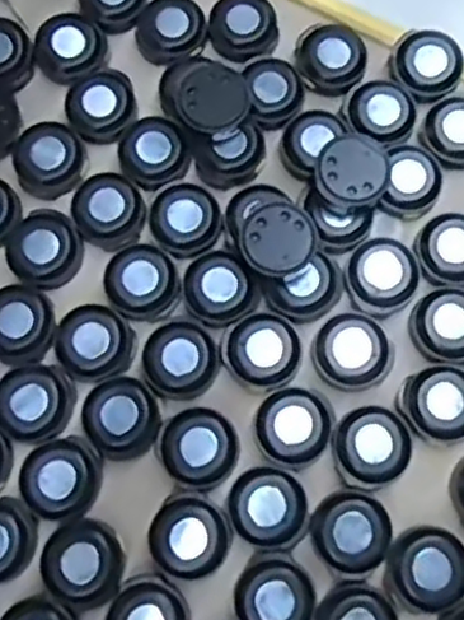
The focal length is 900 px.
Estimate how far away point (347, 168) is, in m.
0.351
